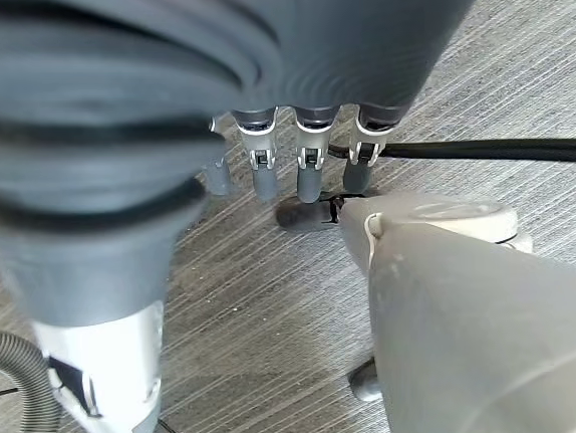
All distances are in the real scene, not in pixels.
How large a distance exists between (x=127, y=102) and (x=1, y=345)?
43.6cm

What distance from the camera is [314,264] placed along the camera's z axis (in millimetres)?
565

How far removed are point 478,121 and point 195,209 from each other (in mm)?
613

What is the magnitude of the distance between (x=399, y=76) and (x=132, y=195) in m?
0.072

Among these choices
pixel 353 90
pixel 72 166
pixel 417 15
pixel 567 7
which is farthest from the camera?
pixel 567 7

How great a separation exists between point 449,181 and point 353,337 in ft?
1.074

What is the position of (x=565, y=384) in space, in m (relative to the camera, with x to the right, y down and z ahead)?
(0.073, 0.044, 0.081)

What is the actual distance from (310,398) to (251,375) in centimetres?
12.2

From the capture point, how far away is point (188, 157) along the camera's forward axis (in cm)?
5.7

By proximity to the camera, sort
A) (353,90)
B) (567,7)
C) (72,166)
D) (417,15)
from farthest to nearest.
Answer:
(567,7)
(353,90)
(417,15)
(72,166)

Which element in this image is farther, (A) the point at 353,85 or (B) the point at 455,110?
(B) the point at 455,110

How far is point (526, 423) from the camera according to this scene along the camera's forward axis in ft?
0.263

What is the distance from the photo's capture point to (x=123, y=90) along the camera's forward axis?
4.4cm

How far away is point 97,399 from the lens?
62 mm

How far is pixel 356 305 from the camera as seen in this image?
571 millimetres

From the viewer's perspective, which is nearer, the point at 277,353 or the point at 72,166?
the point at 72,166

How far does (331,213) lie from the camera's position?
51.6 centimetres

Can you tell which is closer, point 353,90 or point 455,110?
point 353,90

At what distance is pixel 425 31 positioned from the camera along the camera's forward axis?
70 mm

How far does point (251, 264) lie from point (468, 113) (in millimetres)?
450

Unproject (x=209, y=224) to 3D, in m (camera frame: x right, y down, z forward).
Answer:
(-0.141, 0.015, 0.560)

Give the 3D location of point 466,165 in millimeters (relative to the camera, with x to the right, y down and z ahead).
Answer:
(309, -88, 566)

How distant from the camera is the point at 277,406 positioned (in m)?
0.589
